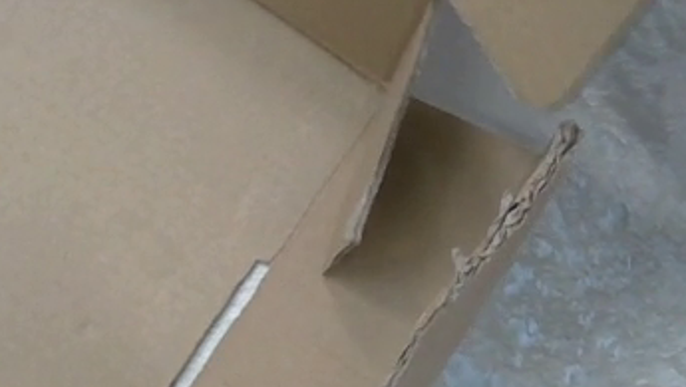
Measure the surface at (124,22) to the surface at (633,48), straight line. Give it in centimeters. approximately 14.5 cm
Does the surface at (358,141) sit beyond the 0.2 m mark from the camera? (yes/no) yes
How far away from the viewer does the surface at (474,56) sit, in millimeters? approximately 243 mm
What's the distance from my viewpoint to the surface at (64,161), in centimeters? approximately 25.0 cm
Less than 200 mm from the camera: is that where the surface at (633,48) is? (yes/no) no
